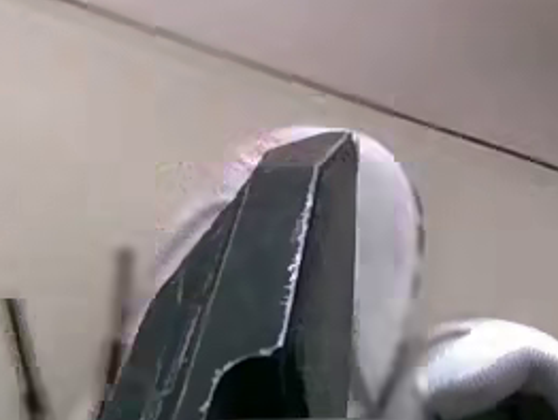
The spot at pixel 226,103 is how far from the camera in metres? Return JSON.
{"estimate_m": 0.265}

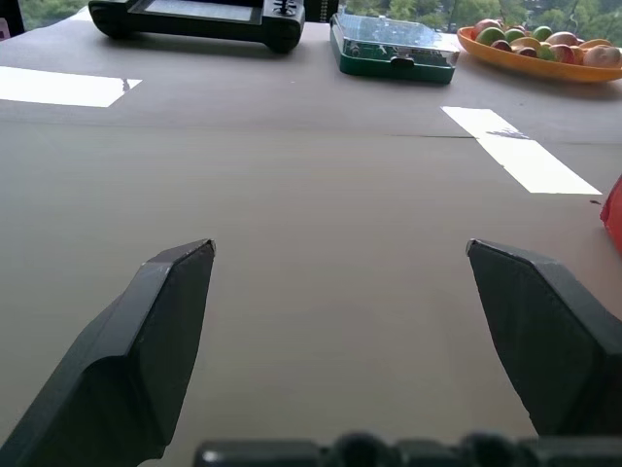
The spot at pixel 595,219 is how far from the camera in metres? Return JSON.
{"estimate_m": 0.222}

